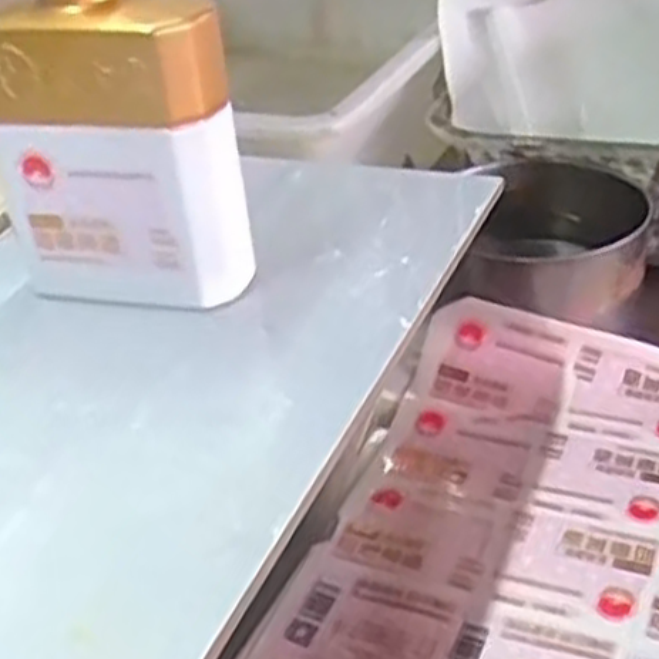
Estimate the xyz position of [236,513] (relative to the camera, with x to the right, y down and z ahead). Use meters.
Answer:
(-0.048, 0.095, 0.554)

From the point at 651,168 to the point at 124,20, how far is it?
1.200 ft

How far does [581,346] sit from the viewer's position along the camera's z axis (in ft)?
1.972

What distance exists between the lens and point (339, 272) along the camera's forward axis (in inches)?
19.89

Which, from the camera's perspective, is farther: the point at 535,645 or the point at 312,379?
the point at 312,379

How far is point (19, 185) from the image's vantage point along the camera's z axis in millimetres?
482

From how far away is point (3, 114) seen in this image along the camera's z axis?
46.5 cm

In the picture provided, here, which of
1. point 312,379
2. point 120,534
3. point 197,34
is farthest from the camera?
point 120,534

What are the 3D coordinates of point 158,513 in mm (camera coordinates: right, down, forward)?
(-89, 96, 560)

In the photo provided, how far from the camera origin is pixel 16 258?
51.3cm

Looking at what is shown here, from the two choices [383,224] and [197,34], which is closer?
[197,34]

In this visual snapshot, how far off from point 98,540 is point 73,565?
20mm

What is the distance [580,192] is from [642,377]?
150mm

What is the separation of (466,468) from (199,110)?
0.788ft

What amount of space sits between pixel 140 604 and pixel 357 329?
20.7 cm

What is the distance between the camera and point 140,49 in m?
0.428

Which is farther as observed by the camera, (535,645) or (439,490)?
(439,490)

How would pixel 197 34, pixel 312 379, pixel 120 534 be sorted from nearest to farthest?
1. pixel 197 34
2. pixel 312 379
3. pixel 120 534

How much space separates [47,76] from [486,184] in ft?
0.807

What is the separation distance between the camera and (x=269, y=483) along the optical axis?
543 millimetres

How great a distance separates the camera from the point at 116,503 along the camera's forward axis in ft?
1.836

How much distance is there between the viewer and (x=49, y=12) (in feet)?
1.461

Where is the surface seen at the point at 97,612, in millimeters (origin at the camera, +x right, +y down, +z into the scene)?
(-123, 151, 574)
